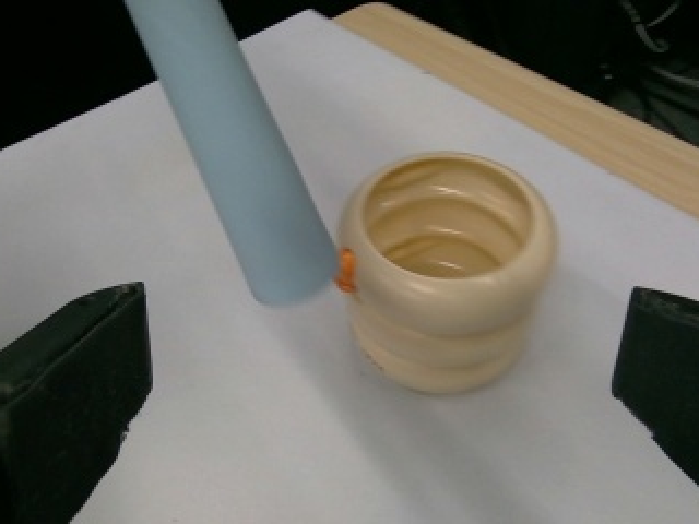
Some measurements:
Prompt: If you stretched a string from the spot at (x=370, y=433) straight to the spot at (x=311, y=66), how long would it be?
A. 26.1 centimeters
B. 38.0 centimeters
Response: B

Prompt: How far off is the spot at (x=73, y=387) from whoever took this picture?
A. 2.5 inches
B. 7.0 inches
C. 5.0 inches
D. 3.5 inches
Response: A

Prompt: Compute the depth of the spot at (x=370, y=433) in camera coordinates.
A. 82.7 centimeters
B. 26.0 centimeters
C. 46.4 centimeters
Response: B

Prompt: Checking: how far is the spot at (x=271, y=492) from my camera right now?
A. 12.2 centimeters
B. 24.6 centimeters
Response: B

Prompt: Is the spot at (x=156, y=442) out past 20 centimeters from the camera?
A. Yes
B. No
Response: A

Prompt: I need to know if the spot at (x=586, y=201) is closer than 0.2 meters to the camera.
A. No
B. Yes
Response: A

